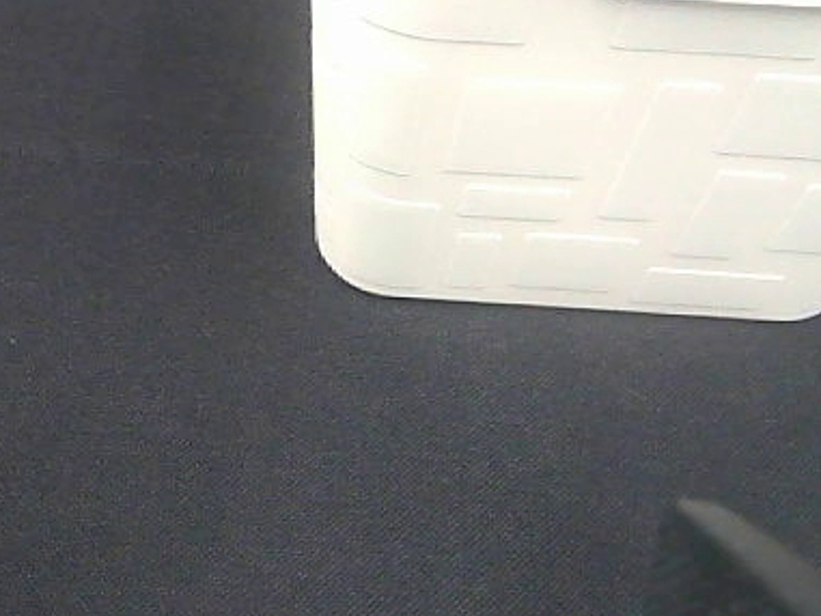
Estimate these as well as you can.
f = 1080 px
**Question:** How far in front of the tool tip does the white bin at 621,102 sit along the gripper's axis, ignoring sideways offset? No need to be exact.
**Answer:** The gripper's remaining advance to be level with the white bin at 621,102 is 22 centimetres.

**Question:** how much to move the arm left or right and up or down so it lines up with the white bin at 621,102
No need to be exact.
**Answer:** To line the gripper up with the white bin at 621,102, it should move 10 centimetres to the right and 1 centimetre up.

